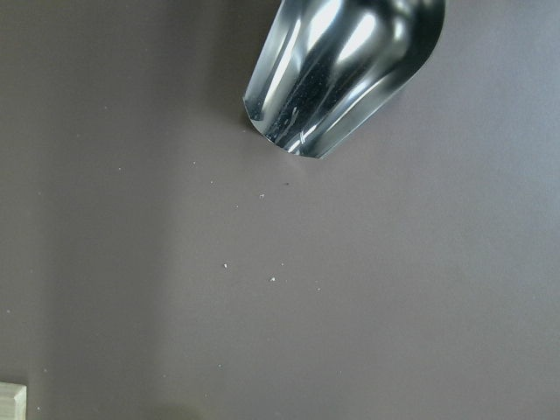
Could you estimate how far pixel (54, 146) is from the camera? 28.9 centimetres.
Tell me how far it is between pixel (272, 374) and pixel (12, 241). 22.7 centimetres.
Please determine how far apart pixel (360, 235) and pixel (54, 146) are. 23.6 centimetres.
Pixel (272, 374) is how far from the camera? 33.9 centimetres.
